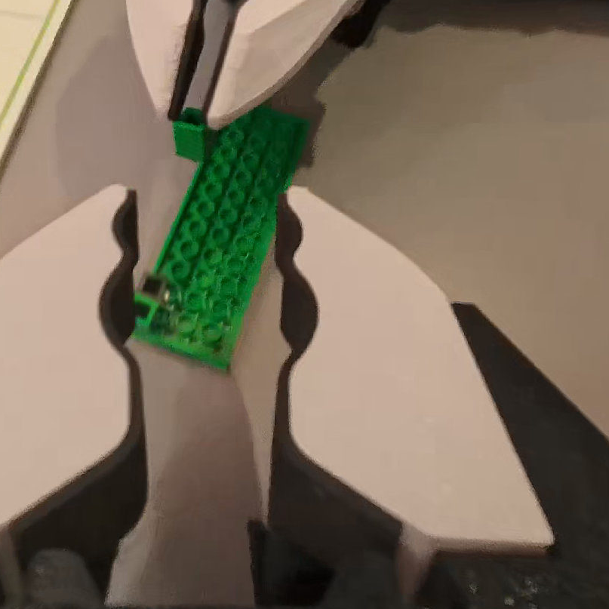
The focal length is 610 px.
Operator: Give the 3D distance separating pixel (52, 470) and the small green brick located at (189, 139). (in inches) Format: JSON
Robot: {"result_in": 3.7}
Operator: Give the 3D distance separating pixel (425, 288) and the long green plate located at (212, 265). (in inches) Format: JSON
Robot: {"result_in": 4.1}
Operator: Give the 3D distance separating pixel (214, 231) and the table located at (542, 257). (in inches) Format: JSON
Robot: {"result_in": 4.3}
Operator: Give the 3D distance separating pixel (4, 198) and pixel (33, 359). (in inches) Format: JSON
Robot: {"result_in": 5.6}
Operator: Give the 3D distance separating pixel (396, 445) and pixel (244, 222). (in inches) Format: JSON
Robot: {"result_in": 5.4}
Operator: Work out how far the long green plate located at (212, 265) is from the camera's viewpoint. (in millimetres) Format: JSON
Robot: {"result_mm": 194}
